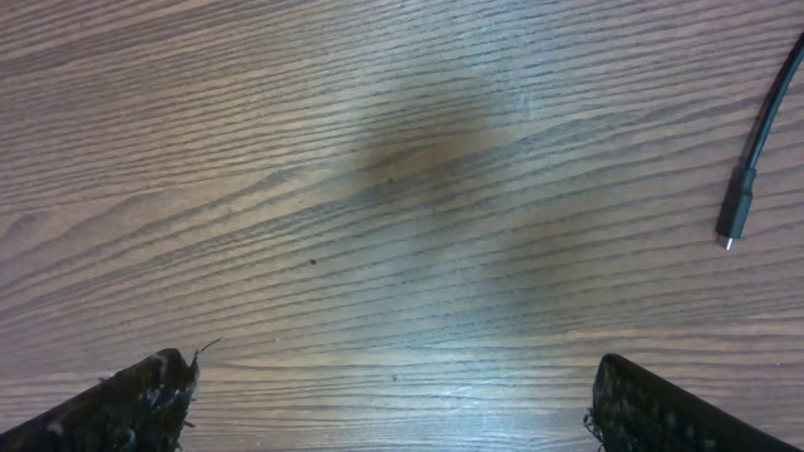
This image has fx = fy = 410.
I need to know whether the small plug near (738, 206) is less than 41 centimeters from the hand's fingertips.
yes
